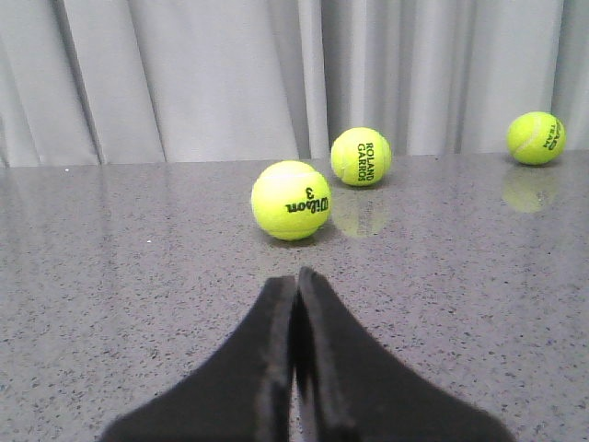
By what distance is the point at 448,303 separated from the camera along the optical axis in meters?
0.294

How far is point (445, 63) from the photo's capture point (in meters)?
0.612

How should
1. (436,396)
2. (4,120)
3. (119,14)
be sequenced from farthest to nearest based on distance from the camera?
(4,120), (119,14), (436,396)

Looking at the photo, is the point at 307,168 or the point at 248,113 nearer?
the point at 307,168

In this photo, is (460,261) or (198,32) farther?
(198,32)

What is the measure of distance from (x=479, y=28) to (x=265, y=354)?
2.109 feet

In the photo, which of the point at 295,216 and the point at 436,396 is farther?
the point at 295,216

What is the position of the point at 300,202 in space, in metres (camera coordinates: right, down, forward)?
(0.004, 0.001, 0.363)

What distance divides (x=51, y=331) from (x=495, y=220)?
0.368m

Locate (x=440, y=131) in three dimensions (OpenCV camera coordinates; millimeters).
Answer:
(207, -99, 647)

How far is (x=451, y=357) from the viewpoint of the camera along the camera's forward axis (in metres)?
0.245

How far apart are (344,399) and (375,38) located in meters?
0.597

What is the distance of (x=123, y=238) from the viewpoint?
42.7cm

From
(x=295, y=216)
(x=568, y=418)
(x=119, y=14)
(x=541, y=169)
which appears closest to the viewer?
(x=568, y=418)

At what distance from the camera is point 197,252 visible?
15.23 inches

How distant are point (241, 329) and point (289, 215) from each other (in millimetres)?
274

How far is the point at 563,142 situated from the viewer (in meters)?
0.549

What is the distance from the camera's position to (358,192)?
51.3 centimetres

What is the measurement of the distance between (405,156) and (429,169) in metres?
0.078

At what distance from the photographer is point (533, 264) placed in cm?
33.6

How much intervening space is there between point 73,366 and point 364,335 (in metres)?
0.229

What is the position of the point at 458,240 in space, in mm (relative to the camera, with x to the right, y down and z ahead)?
(137, 34, 381)

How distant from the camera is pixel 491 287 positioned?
31.0cm
